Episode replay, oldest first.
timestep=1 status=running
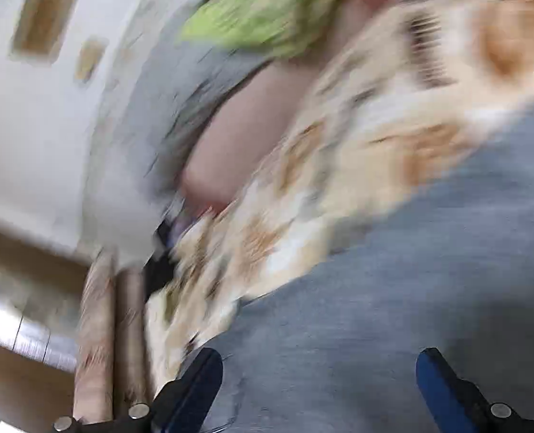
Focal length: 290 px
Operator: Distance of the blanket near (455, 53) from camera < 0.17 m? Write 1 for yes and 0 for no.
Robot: 0
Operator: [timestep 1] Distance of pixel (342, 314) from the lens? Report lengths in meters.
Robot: 0.216 m
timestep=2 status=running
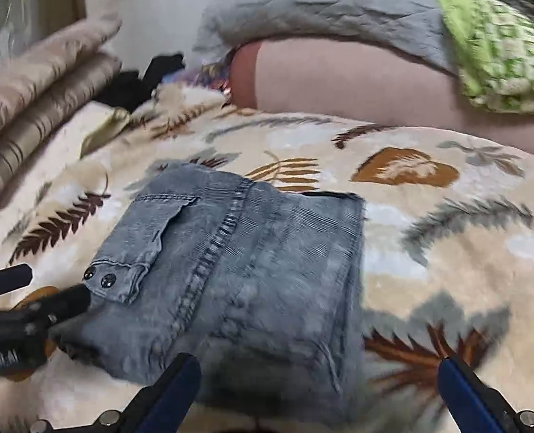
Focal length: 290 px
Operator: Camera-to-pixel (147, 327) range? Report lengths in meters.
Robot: 0.175 m
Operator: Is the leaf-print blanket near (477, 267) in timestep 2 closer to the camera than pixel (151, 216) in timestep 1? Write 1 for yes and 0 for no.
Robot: 1
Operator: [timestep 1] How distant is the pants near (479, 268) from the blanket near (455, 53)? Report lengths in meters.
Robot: 0.255 m
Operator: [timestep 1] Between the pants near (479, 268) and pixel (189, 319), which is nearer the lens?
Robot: the pants near (479, 268)
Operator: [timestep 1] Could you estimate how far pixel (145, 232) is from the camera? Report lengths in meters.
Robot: 1.459 m
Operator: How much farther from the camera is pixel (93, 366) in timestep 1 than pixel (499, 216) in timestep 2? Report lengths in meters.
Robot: 0.363 m
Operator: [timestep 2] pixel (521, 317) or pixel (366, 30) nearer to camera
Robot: pixel (521, 317)
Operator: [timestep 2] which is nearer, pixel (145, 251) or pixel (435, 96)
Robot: pixel (145, 251)
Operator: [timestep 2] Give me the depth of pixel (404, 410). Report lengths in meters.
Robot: 0.146 m
